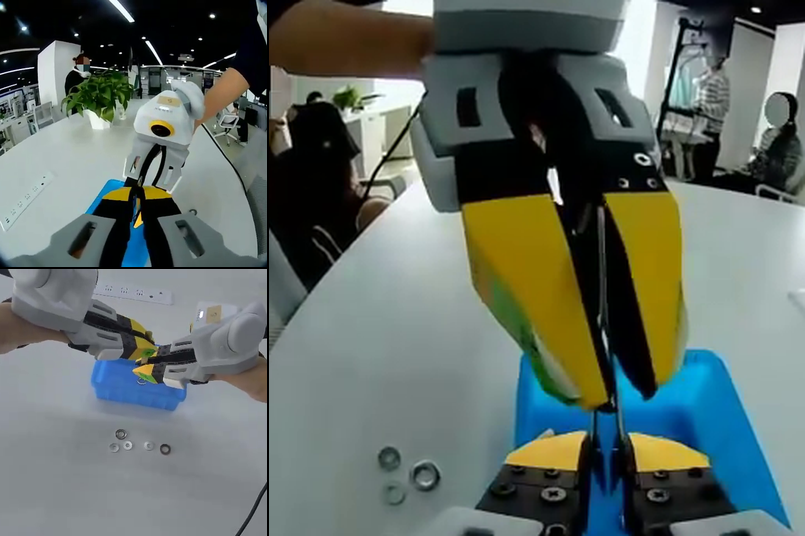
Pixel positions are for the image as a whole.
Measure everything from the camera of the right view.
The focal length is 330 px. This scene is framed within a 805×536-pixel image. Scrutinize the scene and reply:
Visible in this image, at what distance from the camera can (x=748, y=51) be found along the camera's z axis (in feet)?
9.554

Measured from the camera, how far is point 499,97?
0.323 feet

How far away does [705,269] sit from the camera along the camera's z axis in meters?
0.372

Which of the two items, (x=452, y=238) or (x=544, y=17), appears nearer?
(x=544, y=17)

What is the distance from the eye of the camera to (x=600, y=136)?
9.2cm

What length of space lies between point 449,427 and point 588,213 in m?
0.175

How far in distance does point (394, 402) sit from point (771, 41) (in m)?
5.029

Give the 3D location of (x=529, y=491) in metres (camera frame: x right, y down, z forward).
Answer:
(-0.005, 0.055, 0.069)

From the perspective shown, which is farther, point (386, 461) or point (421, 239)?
point (421, 239)

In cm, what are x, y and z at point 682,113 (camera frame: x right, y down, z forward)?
(77.6, -90.1, 159.5)

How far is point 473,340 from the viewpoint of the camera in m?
0.264

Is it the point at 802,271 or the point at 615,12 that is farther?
the point at 802,271

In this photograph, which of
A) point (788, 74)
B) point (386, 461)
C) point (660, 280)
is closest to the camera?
point (660, 280)

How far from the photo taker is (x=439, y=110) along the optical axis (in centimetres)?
9.2

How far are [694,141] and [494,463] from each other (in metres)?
2.328

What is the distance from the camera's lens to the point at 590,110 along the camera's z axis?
9.8cm

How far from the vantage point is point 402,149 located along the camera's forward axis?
3684 mm

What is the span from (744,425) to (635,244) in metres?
0.136

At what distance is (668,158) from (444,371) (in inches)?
90.90

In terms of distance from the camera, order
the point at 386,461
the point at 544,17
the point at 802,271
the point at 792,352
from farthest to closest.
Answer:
1. the point at 802,271
2. the point at 792,352
3. the point at 386,461
4. the point at 544,17

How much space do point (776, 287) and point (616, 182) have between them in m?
0.383

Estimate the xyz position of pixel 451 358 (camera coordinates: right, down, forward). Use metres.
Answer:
(-0.069, 0.069, 0.246)

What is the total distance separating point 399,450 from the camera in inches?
6.87
